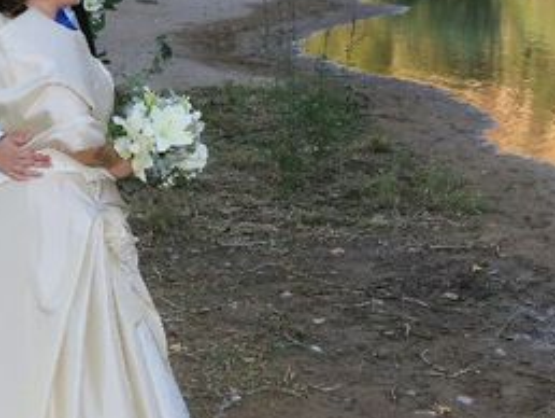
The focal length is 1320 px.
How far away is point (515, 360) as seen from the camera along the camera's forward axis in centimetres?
555

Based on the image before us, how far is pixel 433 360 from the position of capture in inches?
215

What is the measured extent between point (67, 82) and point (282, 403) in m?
1.89

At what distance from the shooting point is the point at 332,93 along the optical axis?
10.9 m

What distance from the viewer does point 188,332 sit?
218 inches

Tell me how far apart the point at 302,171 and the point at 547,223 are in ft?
5.13

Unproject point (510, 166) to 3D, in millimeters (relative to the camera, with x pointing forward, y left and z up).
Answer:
(9658, -1720, 309)

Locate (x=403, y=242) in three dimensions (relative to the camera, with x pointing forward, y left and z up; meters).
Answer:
(7.21, -0.69, -0.18)

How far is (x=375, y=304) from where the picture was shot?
6103mm

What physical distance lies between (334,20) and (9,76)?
18244mm

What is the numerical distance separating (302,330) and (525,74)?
9993mm

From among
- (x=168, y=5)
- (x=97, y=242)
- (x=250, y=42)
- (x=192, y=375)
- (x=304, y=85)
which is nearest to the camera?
(x=97, y=242)

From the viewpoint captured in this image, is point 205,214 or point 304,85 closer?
point 205,214

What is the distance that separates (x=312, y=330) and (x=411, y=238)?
69.3 inches

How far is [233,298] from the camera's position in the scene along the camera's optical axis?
6027 millimetres

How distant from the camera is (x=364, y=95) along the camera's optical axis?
12282mm

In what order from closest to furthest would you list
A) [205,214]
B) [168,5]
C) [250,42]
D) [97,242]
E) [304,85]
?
[97,242] < [205,214] < [304,85] < [250,42] < [168,5]

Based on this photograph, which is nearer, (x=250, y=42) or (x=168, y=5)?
(x=250, y=42)

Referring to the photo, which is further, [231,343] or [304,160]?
[304,160]

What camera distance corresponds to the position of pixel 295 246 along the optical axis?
22.9 ft

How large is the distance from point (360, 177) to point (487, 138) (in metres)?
2.68

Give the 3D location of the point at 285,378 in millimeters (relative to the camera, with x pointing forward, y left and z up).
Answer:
(5092, -30, -653)

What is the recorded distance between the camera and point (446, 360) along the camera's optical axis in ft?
18.0
